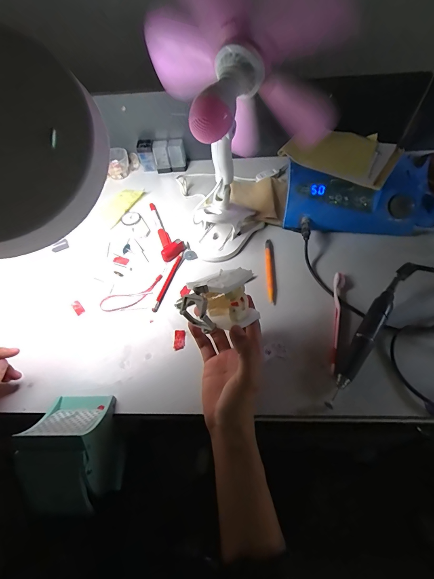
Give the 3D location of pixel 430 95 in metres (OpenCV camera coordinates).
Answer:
(0.412, -0.373, 0.585)

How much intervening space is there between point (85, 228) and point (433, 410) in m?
0.607

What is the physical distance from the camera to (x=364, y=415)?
0.363 m

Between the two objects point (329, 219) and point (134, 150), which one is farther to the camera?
point (134, 150)

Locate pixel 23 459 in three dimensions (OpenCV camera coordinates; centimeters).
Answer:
(-20.7, 18.2, 32.5)

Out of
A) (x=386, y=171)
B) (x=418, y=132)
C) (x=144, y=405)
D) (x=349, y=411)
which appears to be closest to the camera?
(x=349, y=411)

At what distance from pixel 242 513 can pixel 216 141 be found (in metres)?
0.427

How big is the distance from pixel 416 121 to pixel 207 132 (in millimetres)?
512

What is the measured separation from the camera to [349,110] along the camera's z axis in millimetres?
600

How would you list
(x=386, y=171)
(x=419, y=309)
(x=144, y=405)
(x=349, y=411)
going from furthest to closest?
(x=386, y=171)
(x=419, y=309)
(x=144, y=405)
(x=349, y=411)

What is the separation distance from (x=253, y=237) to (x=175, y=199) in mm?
182

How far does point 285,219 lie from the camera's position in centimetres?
53.3

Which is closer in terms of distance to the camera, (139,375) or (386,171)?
(139,375)

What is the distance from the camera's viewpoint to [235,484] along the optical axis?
0.316m

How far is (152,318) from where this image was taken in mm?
464

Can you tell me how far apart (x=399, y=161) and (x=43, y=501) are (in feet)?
2.299

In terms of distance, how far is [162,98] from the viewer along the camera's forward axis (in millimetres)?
553

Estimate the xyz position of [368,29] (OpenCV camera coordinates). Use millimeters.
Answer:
(345, -591, 691)

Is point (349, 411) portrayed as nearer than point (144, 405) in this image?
Yes

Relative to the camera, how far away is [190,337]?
1.434 feet

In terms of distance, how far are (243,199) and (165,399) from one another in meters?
0.384

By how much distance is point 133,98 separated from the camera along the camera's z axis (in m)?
0.546

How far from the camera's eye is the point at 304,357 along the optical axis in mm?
412
